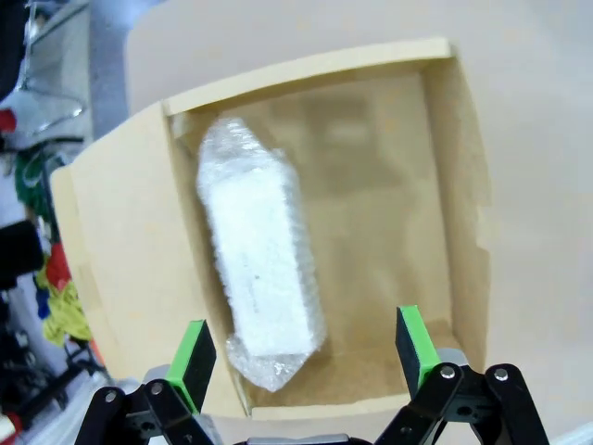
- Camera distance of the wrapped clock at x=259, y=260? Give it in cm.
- About 21.6 centimetres.
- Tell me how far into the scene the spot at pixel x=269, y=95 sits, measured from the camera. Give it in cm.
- 23.9 centimetres, roughly.
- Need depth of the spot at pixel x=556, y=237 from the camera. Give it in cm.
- Roughly 25.6 centimetres from the viewpoint.
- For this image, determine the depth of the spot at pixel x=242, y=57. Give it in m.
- The depth is 0.268 metres.
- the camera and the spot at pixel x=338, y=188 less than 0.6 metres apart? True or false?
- True.
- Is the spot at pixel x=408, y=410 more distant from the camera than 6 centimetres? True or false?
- True.
